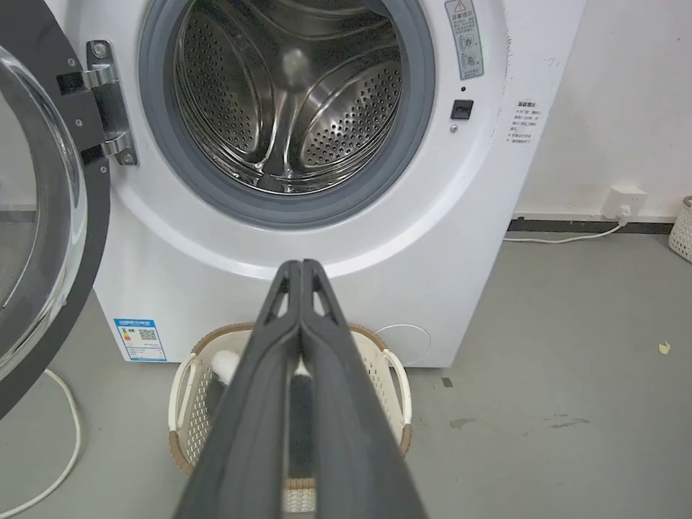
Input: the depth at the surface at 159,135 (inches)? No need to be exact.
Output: 16 inches
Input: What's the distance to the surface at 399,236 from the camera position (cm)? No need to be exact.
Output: 51 centimeters
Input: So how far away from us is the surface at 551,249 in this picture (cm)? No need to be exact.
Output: 110 centimeters
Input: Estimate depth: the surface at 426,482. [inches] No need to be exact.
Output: 21 inches
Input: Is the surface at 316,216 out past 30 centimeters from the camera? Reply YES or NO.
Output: YES
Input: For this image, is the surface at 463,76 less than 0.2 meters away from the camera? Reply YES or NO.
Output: NO
